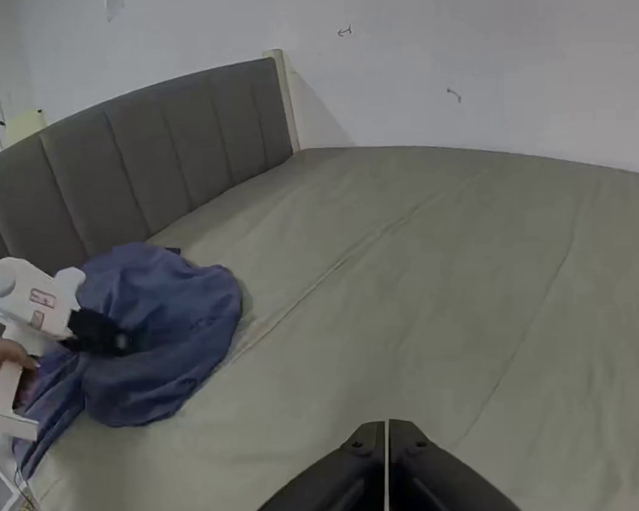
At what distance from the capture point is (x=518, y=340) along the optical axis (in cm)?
31.8

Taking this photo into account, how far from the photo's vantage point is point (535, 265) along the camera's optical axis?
0.414 m

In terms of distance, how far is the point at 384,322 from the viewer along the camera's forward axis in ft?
1.281

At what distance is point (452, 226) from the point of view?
54.9cm

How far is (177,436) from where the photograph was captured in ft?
1.009

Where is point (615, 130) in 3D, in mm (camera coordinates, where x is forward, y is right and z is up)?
(650, 771, 367)

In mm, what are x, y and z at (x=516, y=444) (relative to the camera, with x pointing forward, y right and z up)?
(224, 160, -159)

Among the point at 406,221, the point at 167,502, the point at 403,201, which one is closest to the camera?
the point at 167,502

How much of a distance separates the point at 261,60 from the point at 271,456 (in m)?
1.147

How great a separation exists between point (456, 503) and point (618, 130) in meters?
1.041

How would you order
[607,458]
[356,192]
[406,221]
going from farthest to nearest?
[356,192], [406,221], [607,458]

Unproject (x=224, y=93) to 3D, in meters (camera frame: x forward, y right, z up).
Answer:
(0.944, -0.297, 0.480)

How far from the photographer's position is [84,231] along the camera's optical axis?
0.678 meters

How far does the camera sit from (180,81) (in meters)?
0.823

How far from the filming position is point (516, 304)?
363 mm

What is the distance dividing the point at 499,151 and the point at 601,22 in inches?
19.47

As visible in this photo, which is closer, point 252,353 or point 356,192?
point 252,353

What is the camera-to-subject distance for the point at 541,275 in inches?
15.54

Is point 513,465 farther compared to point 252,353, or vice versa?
point 252,353

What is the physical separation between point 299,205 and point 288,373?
45.9cm

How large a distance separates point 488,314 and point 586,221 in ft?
1.094

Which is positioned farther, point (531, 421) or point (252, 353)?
point (252, 353)

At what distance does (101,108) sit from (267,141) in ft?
1.869
